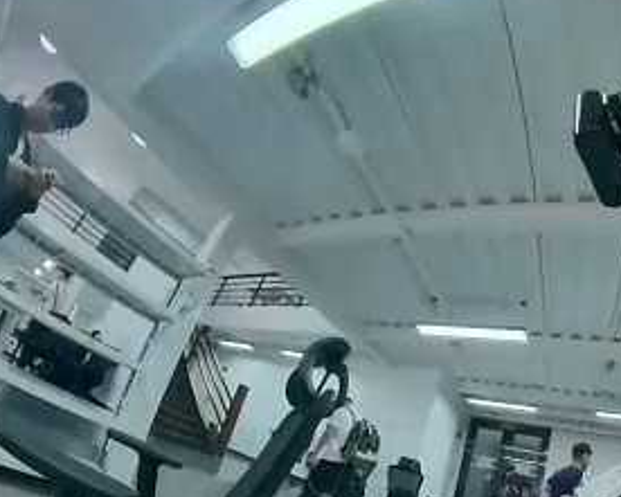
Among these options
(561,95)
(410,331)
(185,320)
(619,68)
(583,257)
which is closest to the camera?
(619,68)

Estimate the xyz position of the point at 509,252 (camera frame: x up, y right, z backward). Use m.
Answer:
(0.043, 1.672, -2.642)

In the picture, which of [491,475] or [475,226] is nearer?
[475,226]

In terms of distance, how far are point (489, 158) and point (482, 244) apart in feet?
2.863

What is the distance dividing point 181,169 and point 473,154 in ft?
7.987

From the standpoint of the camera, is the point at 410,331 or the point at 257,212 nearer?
the point at 257,212

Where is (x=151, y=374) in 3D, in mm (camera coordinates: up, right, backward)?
(-934, -1338, -2704)

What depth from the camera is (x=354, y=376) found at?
17.398ft

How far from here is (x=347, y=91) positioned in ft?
7.493

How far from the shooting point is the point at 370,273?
383.3cm

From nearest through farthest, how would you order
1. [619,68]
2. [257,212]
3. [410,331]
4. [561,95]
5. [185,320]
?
[619,68] < [561,95] < [185,320] < [257,212] < [410,331]

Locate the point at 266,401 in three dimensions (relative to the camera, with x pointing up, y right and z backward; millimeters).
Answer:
(-2596, -878, -5720)

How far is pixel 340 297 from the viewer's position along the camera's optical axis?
15.181ft

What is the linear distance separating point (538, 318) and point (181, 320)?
3520 mm

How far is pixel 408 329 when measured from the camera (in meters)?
4.376

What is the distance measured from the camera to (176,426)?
4946 mm

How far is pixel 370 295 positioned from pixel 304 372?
362.8 centimetres

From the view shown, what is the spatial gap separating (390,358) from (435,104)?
13.181 ft

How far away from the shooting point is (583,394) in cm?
366.6

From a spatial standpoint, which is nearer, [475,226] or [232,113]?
[475,226]

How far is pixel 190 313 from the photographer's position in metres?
2.877

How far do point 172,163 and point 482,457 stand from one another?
576.9 centimetres

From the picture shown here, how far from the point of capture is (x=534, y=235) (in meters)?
2.373
